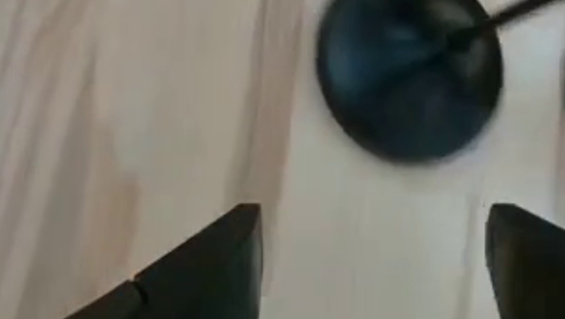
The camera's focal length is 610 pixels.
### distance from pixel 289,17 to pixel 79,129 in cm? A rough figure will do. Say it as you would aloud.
Eight centimetres.

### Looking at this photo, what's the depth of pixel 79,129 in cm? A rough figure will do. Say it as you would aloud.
Eighteen centimetres.

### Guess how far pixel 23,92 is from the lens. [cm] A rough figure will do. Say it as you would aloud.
Eighteen centimetres.

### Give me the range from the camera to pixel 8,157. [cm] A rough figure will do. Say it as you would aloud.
Seventeen centimetres.

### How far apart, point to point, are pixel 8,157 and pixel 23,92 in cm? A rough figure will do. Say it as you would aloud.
Two centimetres.

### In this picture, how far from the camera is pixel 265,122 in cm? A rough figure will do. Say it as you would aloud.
Twenty centimetres.

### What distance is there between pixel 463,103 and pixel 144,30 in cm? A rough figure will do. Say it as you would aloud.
Eleven centimetres.

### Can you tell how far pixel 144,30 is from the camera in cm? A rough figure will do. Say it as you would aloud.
Nineteen centimetres.

